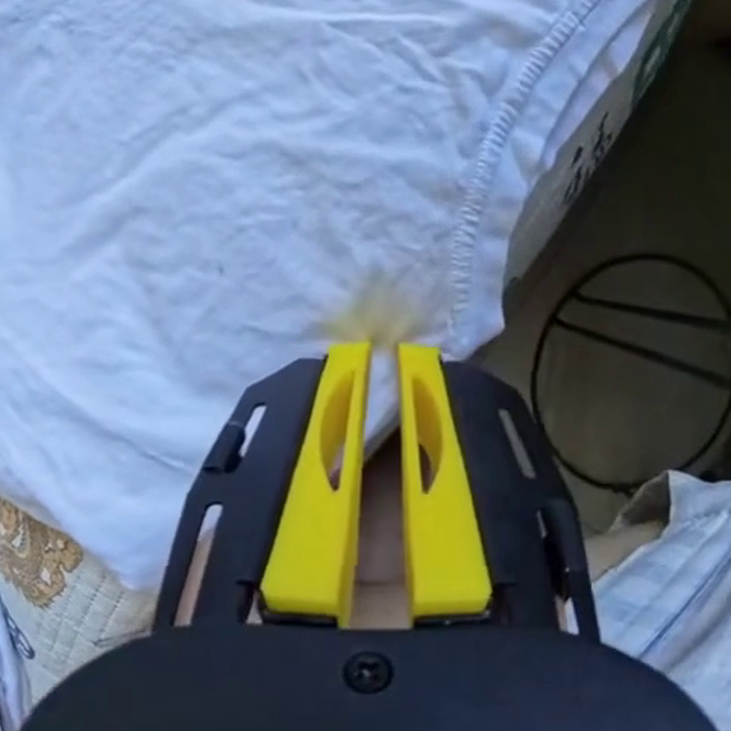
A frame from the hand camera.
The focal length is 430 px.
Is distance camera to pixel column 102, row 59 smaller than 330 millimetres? Yes
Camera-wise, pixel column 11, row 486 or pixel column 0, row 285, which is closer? Pixel column 0, row 285 is the nearer one.
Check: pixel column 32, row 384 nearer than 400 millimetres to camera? Yes
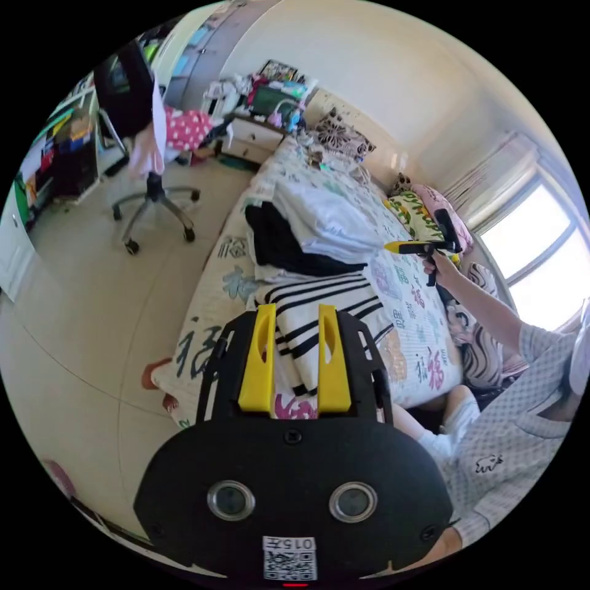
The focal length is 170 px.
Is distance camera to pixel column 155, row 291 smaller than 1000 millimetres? Yes
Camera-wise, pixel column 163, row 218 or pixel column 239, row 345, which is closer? Pixel column 239, row 345 is the nearer one.
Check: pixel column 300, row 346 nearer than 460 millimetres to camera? Yes
